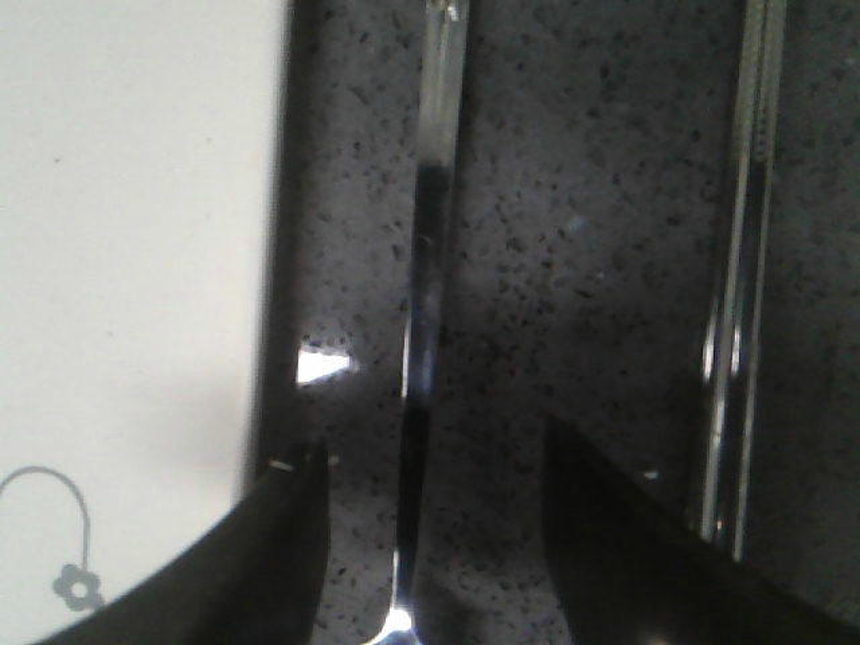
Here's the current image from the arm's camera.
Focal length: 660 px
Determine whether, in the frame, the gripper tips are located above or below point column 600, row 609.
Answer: Above.
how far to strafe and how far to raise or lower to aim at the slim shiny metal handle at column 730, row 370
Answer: Right: 5.9 cm, then up: 1.1 cm.
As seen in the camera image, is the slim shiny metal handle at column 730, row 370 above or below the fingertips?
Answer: Above.
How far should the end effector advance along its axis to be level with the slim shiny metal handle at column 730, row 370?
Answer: 2.6 cm.
